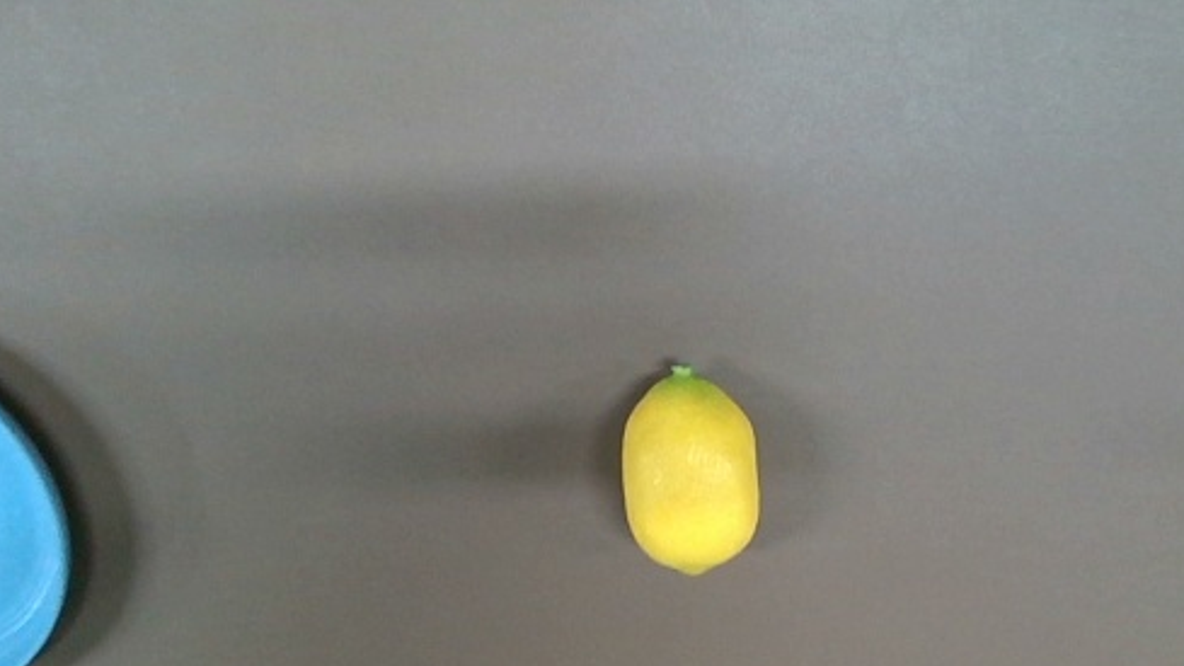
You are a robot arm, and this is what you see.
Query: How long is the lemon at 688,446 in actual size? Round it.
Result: My estimate is 9 cm.
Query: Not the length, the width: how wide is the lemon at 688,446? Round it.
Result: About 6 cm across.
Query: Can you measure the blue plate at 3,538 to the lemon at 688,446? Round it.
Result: I get 34 cm.
